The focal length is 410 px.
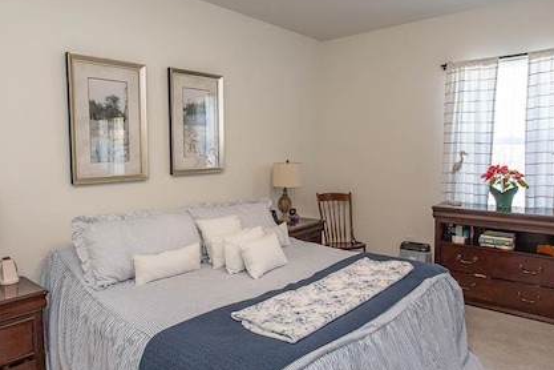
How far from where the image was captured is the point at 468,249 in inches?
151

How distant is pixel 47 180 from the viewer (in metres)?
2.79

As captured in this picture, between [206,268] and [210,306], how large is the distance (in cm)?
72

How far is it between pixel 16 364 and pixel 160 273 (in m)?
0.91

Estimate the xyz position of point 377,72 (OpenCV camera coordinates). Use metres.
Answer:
(1.15, -1.28, 4.71)

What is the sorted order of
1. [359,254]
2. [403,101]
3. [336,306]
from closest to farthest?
[336,306]
[359,254]
[403,101]

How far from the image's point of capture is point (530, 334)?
325 cm

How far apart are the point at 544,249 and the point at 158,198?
10.7ft

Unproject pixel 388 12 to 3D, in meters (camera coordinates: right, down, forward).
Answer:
(1.10, -1.70, 4.08)

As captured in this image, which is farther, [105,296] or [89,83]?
[89,83]

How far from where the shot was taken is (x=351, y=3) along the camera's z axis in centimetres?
380

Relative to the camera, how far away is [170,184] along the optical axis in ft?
11.7

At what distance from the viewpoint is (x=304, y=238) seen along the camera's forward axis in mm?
4208

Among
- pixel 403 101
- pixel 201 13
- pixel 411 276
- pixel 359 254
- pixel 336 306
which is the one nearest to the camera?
pixel 336 306

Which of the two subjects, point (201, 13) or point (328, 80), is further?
point (328, 80)

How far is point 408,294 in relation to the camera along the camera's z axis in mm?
2369

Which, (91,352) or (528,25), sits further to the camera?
(528,25)

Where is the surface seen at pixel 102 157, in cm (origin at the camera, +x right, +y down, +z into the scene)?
(-129, -20, 305)

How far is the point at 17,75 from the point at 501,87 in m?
4.04

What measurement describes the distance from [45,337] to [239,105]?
102 inches

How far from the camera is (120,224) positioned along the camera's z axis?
2.72 m

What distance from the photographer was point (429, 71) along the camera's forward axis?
436 centimetres

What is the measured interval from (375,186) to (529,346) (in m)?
2.23
